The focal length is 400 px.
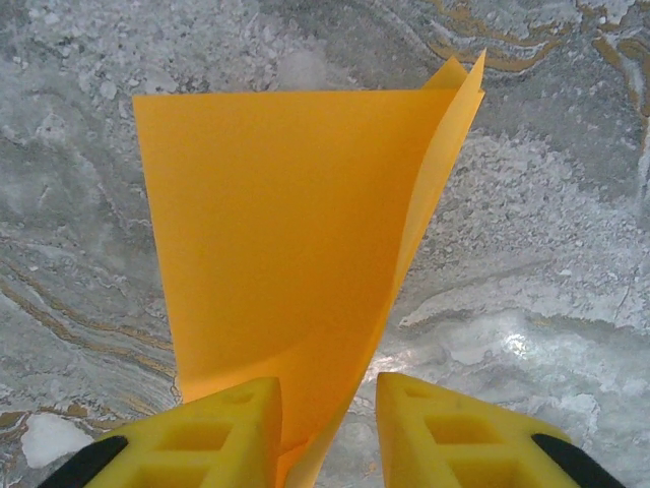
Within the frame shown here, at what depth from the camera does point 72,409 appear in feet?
0.380

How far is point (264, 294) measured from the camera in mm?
110

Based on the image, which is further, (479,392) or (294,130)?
(479,392)

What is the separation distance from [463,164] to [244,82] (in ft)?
0.202

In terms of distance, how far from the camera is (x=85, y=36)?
3.69 inches

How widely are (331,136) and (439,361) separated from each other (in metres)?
0.075

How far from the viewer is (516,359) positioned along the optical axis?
12.4 centimetres

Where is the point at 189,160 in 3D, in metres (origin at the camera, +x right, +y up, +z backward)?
(-0.035, 0.021, -0.100)

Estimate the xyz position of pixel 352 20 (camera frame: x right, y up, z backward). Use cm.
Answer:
(0.7, 5.5, -9.8)

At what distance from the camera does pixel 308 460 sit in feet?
0.405

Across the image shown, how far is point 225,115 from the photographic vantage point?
0.322 ft

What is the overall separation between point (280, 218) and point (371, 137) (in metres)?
0.031

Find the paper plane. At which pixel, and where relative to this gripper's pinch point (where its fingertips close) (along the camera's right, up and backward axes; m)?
(284, 234), offset (-0.012, 0.038, -0.012)

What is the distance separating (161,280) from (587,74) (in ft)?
0.420

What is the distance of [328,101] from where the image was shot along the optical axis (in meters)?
0.099

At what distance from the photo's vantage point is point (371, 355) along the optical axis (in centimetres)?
11.7
